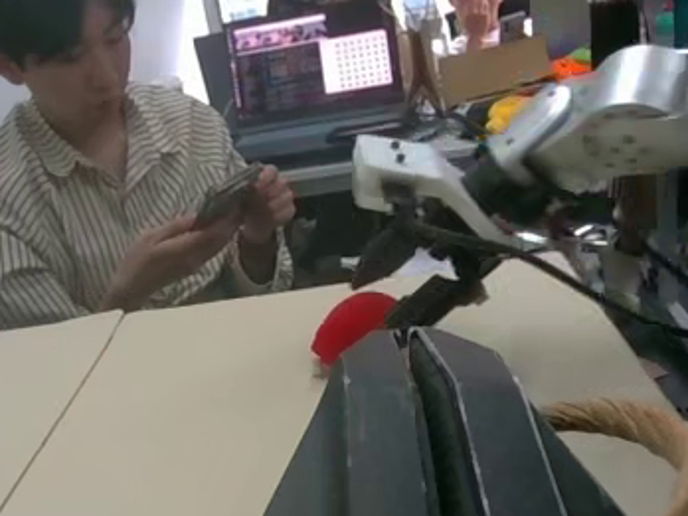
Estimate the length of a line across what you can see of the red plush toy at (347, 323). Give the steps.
Actual span ~ 6.5 cm
Opposite edges: (312, 350), (387, 295)
Apparent span = sqrt((387 - 312)**2 + (350 - 295)**2) = 93 px
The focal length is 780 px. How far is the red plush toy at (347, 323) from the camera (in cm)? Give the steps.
Depth = focal length * actual span / apparent span = 780 * 6.5 / 93 = 54.5 cm
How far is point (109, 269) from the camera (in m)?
1.029
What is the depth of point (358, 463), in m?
0.066
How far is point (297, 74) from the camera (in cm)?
142.4
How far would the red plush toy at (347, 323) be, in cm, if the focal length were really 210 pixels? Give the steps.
Depth = focal length * actual span / apparent span = 210 * 6.5 / 93 = 14.7 cm
